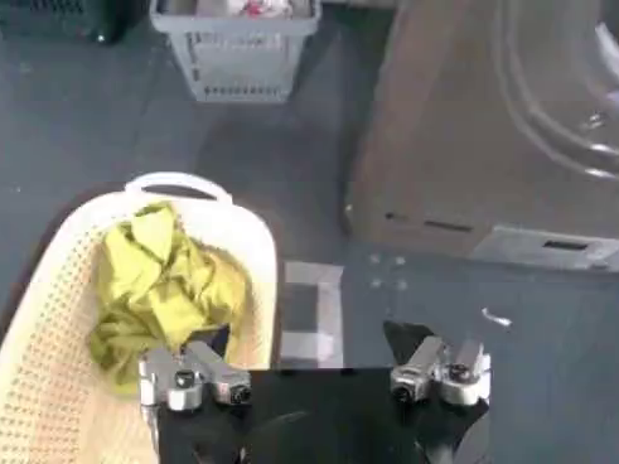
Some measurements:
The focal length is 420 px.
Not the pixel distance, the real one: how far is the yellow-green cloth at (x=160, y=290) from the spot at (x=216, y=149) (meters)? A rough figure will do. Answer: ~0.37 m
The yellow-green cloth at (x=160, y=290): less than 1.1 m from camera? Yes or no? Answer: Yes
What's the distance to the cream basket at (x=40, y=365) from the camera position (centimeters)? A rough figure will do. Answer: Roughly 45 cm from the viewpoint.
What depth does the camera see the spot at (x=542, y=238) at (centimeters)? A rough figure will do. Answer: Maybe 67 cm.
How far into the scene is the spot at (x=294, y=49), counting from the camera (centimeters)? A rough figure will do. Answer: 76 cm or so.
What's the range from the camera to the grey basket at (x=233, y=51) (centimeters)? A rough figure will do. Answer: Roughly 75 cm.
